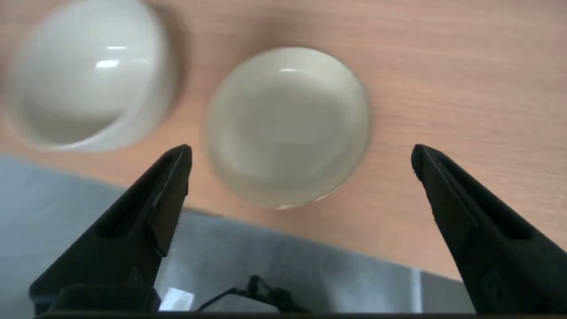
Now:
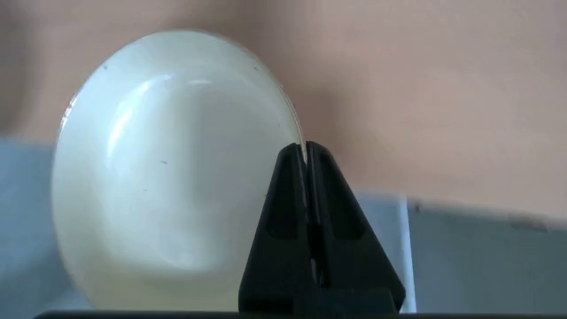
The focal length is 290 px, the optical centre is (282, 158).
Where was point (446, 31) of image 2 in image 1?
[475, 131]
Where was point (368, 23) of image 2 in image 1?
[407, 116]
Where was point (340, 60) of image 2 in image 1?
[381, 146]
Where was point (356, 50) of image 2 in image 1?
[395, 138]
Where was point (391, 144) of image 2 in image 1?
[422, 227]
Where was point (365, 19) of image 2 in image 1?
[404, 112]
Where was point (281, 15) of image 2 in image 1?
[330, 99]
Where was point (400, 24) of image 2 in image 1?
[435, 120]
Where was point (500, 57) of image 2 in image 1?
[523, 160]
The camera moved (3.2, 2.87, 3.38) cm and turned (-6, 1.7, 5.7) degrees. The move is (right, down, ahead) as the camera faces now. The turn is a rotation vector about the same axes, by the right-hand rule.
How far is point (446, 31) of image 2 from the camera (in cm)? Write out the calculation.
In image 1: (475, 131)
Lens distortion: small
Corrected for the turn = (475, 131) rotated by (6, -1.7, -5.7) degrees = (461, 82)
Disparity in y = 82 - 31 = 51 px
Pixels from centre = 82 - 158 = -76 px
Depth = (focal length * move down - pixels from centre * move ahead) / disparity = (290 * 2.87 - (-76) * 3.38) / 51 = (832.3 - (-256.88)) / 51 = 1089.18 / 51 = 21.4 cm
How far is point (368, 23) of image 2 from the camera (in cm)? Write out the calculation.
In image 1: (407, 116)
Lens distortion: small
Corrected for the turn = (407, 116) rotated by (6, -1.7, -5.7) degrees = (393, 73)
Disparity in y = 73 - 23 = 50 px
Pixels from centre = 73 - 158 = -85 px
Depth = (focal length * move down - pixels from centre * move ahead) / disparity = (290 * 2.87 - (-85) * 3.38) / 50 = (832.3 - (-287.3)) / 50 = 1119.6 / 50 = 22.4 cm
